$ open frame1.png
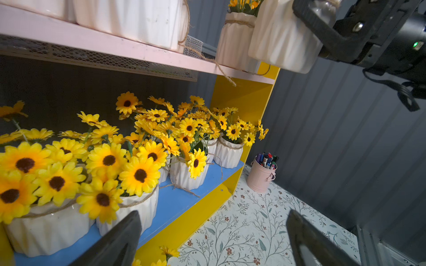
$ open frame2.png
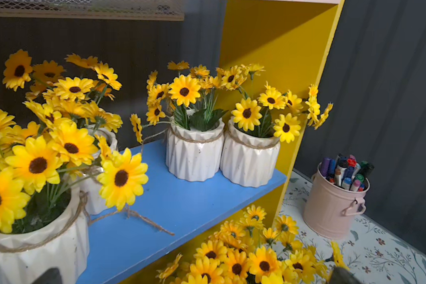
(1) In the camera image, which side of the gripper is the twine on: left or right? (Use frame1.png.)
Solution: left
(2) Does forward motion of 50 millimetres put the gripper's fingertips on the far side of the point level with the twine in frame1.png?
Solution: no
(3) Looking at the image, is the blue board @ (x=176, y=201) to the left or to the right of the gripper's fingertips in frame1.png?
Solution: left
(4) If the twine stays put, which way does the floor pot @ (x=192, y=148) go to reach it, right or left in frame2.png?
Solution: left
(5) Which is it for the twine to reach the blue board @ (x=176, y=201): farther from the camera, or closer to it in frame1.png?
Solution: farther
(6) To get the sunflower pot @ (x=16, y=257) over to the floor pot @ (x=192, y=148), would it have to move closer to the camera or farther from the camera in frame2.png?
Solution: farther
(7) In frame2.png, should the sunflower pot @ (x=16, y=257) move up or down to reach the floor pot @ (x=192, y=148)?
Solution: up
